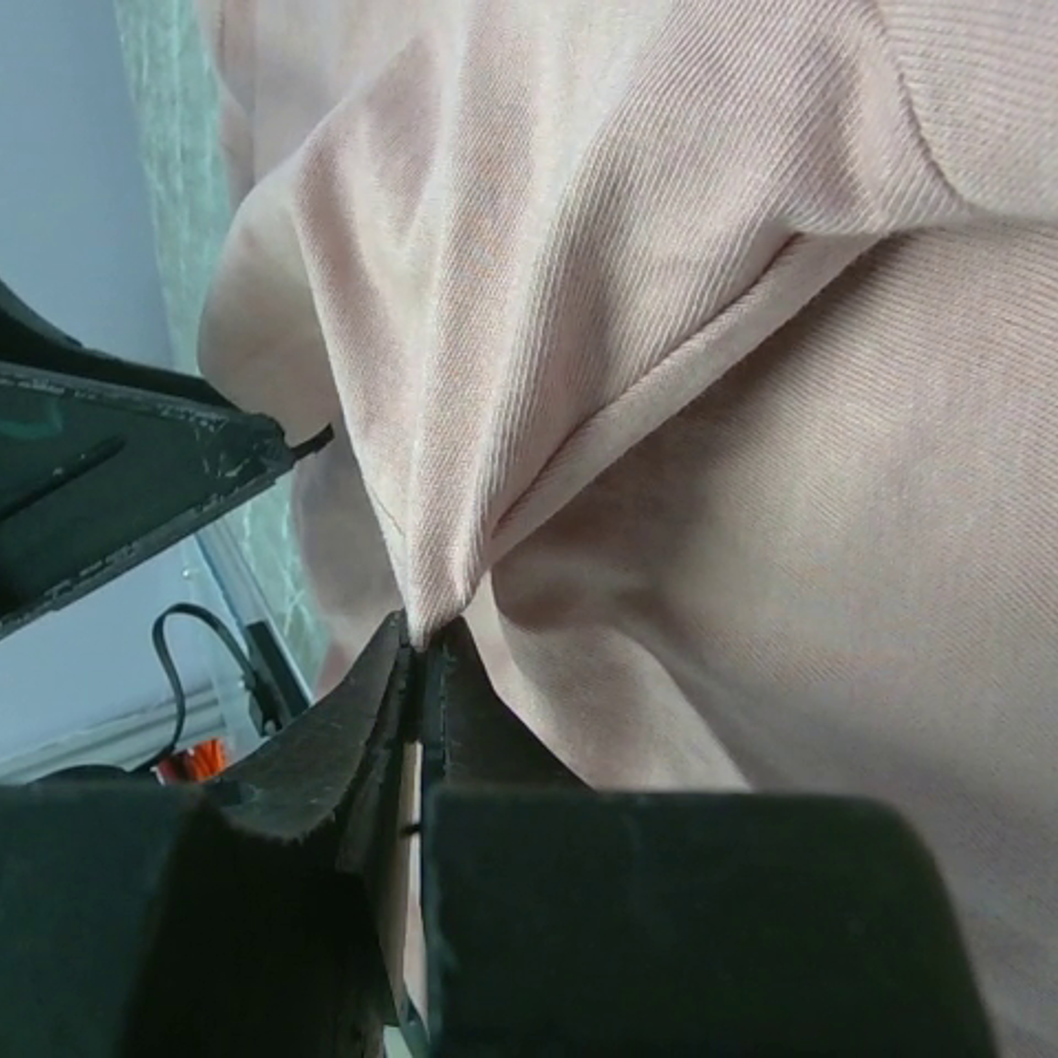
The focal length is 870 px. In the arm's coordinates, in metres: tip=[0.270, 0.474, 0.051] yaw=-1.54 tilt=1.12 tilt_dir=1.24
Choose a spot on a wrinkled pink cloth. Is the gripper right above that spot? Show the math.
Wrinkled pink cloth: pixel (713, 329)
Where the gripper would land: (541, 596)
Error right in the image ≈ 0.037 m
Error up in the image ≈ 0.062 m
Image right, in the arm's axes = (cos(yaw), sin(yaw)) = (cos(-1.54), sin(-1.54)) = (0.031, -1.000)
Image up, in the arm's axes = (-sin(yaw), cos(yaw)) = (1.000, 0.031)
Move = error right · image right + error up · image up = 0.037 · (0.031, -1.000) + 0.062 · (1.000, 0.031) = (0.063, -0.035) m
Target = tip + move = (0.270, 0.474) + (0.063, -0.035) = (0.333, 0.439) m
Distance to move = √(0.063² + (-0.035)²) = 0.072 m
Lined up (within 0.02 m)? 0.072 ≥ 0.02, so no
